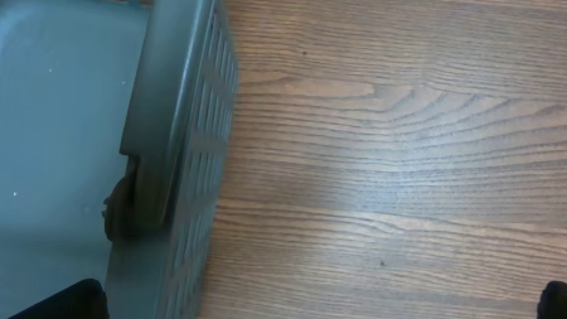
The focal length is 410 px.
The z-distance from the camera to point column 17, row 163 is 405 mm.
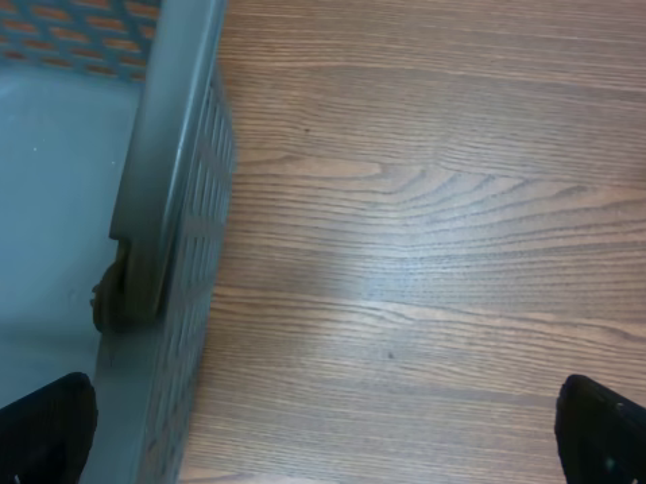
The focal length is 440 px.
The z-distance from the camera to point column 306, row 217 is 395 mm.
